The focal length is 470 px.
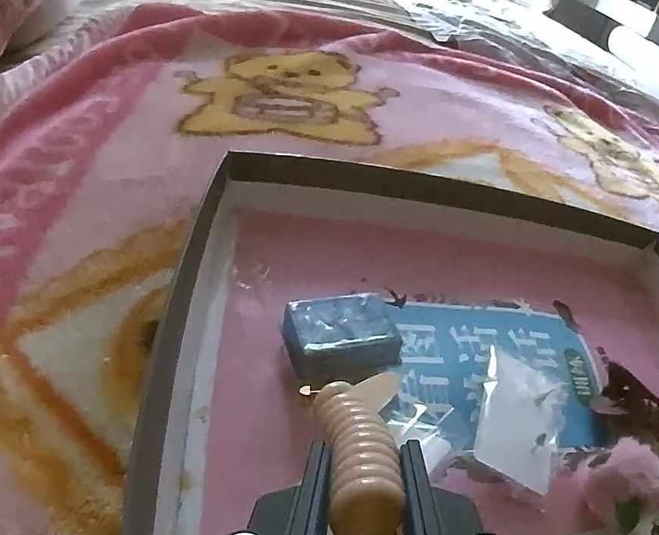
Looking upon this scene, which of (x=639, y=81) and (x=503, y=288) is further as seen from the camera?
(x=639, y=81)

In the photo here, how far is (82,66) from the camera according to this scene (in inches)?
15.02

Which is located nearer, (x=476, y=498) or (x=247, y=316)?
(x=476, y=498)

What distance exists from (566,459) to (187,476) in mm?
159

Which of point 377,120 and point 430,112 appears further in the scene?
point 430,112

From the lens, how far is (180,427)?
0.156 meters

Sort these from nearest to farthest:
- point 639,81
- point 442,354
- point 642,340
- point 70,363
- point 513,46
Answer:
point 70,363 → point 442,354 → point 642,340 → point 513,46 → point 639,81

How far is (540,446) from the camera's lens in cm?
16.6

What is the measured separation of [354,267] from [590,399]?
0.458 feet

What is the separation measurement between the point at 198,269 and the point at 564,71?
0.735m

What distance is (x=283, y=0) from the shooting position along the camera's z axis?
75.1 centimetres

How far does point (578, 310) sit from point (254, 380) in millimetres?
193

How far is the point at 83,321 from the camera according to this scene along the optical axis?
198 millimetres

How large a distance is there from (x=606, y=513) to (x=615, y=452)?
0.024 metres

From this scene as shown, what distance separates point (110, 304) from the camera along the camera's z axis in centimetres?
20.7

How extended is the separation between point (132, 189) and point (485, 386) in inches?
9.04

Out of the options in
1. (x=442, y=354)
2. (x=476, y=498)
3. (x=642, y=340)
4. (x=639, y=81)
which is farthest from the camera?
(x=639, y=81)

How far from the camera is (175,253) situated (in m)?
0.237

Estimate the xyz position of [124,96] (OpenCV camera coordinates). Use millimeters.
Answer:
(-179, -155, 366)

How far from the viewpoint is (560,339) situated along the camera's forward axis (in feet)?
0.748

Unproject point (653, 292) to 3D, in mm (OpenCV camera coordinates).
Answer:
(228, 9, 277)

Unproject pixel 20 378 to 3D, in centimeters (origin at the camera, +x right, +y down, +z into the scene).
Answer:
(-13.7, 4.2, 17.1)

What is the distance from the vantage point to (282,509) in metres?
0.087
